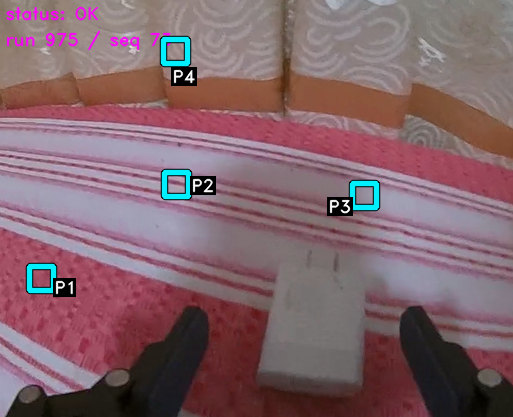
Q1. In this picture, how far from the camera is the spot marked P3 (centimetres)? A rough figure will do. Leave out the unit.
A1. 19

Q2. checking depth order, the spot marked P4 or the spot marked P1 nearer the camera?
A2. spot marked P1

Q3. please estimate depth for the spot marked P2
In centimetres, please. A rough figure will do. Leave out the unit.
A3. 20

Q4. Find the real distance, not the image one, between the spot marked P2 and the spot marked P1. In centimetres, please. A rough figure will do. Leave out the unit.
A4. 10

